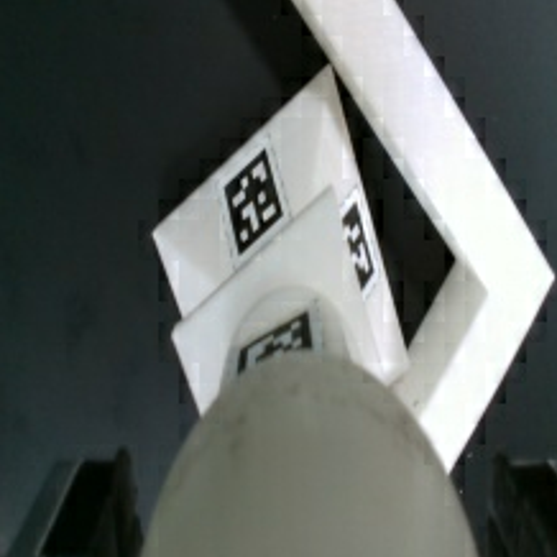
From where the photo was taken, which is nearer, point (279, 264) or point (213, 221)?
point (279, 264)

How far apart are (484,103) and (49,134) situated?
7.43 inches

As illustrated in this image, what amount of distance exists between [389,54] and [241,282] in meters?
0.071

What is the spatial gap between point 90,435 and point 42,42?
0.102 m

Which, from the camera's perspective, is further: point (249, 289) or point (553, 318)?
point (553, 318)

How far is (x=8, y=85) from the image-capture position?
0.173m

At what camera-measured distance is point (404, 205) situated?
0.182 metres

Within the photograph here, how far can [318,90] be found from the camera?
0.534ft

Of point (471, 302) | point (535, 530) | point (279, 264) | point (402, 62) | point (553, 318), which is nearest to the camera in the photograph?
point (535, 530)

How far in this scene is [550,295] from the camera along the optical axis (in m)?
0.190

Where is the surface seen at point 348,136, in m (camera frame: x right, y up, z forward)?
(0.029, 0.032, 0.163)

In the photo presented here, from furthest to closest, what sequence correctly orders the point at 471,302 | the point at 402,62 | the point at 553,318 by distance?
the point at 553,318, the point at 471,302, the point at 402,62

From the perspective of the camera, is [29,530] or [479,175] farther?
[479,175]

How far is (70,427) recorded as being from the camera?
0.197 metres

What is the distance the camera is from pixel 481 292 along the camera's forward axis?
0.531 ft

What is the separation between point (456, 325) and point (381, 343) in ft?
0.100

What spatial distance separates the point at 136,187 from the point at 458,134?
5.23 inches

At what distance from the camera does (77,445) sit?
19.8cm

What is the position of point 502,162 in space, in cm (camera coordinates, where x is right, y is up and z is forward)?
(10.0, 2.9, 18.0)

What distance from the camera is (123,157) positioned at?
0.583ft

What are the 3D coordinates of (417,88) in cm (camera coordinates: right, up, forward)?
(5.0, 3.9, 14.5)

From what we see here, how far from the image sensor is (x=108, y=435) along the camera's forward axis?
0.198 m

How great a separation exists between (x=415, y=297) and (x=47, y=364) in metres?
0.174
